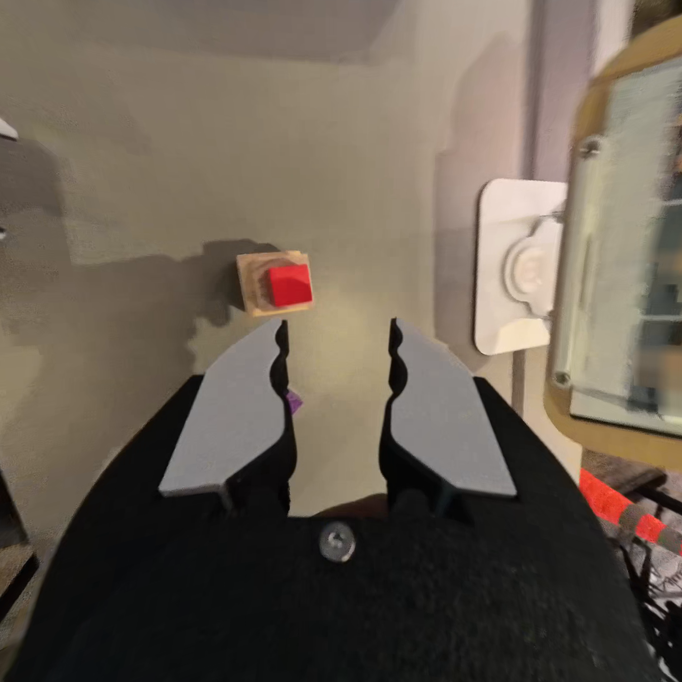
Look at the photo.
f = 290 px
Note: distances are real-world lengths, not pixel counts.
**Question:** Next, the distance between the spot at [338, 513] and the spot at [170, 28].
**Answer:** roughly 19.3 in

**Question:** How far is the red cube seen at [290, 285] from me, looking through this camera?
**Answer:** roughly 7.3 in

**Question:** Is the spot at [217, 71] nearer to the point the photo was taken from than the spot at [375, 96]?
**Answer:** yes

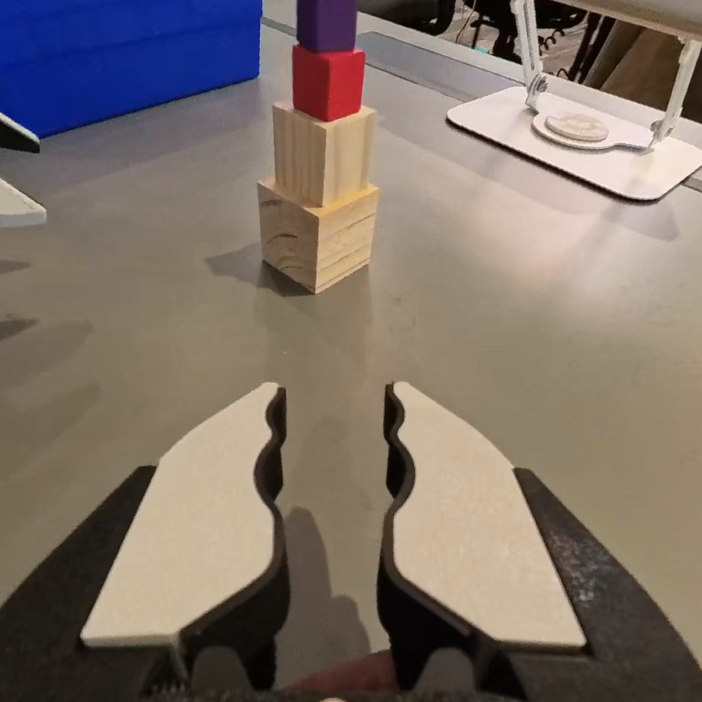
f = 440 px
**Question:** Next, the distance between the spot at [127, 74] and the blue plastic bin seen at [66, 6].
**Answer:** roughly 2.5 in

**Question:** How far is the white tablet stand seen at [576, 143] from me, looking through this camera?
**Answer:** roughly 18.6 in

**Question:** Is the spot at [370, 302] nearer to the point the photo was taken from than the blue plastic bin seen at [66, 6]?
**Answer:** yes

